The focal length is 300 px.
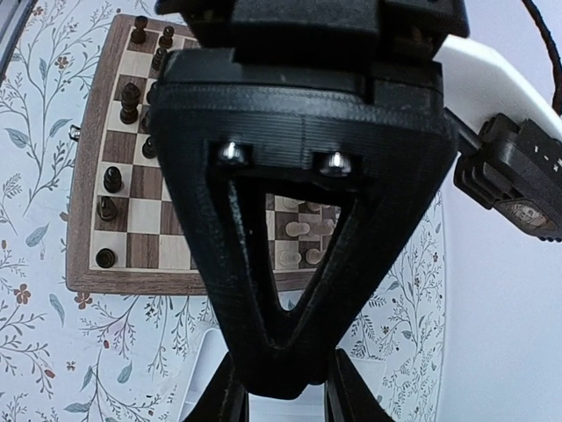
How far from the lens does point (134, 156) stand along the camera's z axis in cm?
24.7

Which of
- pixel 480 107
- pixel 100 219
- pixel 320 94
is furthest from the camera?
pixel 100 219

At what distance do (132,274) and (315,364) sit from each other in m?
0.215

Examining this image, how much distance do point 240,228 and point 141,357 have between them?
0.846 ft

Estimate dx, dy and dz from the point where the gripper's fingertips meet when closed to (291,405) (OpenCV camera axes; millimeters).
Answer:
(10, 190, 221)

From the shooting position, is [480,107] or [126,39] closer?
[480,107]

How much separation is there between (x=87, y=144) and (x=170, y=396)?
0.258 metres

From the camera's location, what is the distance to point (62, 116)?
0.233m

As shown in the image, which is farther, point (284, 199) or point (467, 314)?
point (467, 314)

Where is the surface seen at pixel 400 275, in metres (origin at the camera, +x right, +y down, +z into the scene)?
(0.188, 0.106, 0.443)

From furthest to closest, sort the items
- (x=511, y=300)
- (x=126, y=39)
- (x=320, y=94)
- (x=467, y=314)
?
(x=467, y=314)
(x=511, y=300)
(x=126, y=39)
(x=320, y=94)

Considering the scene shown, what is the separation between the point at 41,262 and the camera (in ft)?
0.689

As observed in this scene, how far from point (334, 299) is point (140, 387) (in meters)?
0.279

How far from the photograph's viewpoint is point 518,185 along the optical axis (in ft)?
0.242

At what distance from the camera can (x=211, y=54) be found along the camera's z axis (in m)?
0.053

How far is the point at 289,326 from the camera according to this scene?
0.246ft

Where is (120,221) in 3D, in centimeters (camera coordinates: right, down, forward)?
(-14.1, 1.1, 23.5)

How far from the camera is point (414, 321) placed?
453 millimetres

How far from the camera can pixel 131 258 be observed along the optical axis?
235mm

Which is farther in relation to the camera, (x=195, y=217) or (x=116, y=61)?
(x=116, y=61)

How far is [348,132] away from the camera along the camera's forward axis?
0.052 metres

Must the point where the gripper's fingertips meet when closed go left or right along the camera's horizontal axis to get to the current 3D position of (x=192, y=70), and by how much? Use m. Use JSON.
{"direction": "left", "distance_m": 0.019}

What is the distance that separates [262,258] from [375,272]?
0.098 feet

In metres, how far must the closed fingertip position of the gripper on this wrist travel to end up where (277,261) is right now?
0.214

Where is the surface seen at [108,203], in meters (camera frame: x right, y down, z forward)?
(-0.138, -0.004, 0.210)

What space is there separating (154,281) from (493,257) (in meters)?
0.550

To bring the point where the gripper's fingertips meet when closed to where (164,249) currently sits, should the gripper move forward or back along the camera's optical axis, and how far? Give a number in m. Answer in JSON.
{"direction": "forward", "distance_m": 0.157}
